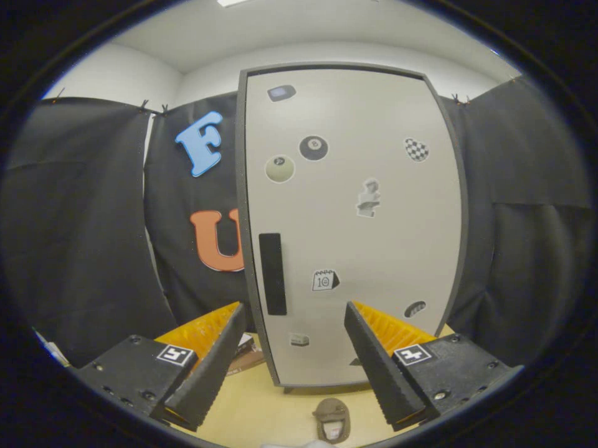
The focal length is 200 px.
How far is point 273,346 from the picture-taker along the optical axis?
13.27 inches

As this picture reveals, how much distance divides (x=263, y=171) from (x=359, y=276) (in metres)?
0.238

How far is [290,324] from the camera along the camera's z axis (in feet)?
1.065

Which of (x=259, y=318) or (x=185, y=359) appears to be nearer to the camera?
(x=185, y=359)

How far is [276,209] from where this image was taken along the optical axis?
303 millimetres

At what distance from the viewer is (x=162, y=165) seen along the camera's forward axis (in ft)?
2.739

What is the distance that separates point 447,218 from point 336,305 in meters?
0.253

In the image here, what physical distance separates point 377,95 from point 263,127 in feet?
0.691

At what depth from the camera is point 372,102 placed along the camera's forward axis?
0.270 m

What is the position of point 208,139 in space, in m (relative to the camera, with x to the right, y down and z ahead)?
(-0.423, -0.468, 0.831)

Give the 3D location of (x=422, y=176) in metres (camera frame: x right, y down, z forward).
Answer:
(0.195, -0.088, 0.274)

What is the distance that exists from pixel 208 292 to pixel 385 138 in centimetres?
91.0

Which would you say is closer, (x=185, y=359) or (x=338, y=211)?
(x=185, y=359)

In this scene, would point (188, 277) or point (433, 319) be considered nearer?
point (433, 319)

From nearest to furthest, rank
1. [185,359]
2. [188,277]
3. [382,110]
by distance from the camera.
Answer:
[185,359] → [382,110] → [188,277]

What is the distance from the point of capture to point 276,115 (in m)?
0.289

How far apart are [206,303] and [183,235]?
37.6cm

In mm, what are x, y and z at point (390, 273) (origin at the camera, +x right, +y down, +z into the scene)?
(147, 90, 297)

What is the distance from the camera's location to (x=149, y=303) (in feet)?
2.372

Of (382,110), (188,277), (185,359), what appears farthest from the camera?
(188,277)

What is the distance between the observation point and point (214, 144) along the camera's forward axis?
829mm

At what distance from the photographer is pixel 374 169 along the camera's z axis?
282mm

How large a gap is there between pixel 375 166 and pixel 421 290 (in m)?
0.253
